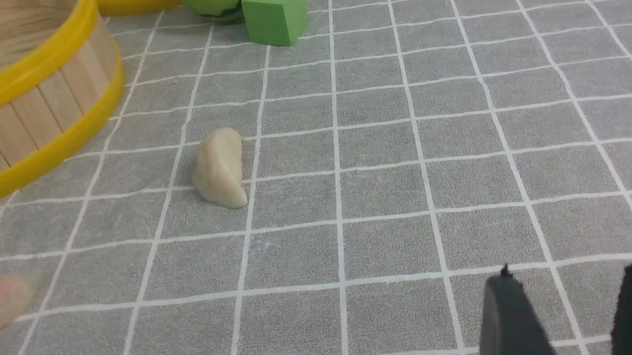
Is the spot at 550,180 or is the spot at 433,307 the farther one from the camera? The spot at 550,180 is deeper.
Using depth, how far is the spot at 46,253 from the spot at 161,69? My estimate is 175 millimetres.
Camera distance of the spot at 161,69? Roughly 437 millimetres from the viewpoint.
